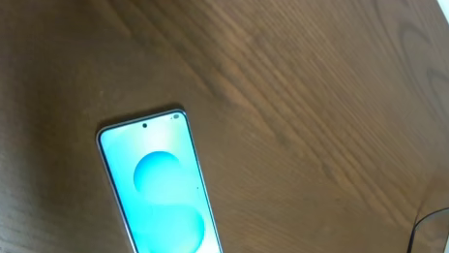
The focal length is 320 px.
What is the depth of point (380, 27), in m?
0.405
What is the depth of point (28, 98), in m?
0.193
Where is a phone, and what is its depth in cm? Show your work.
Location: (147, 149)
Edge pixels: (123, 217), (207, 194)
Apparent span = sqrt((207 - 123)^2 + (217 - 194)^2) = 87 px
Real span: about 6.8 cm
Depth = focal length * real span / apparent span = 320 * 6.8 / 87 = 25.0 cm
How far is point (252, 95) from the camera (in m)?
0.294
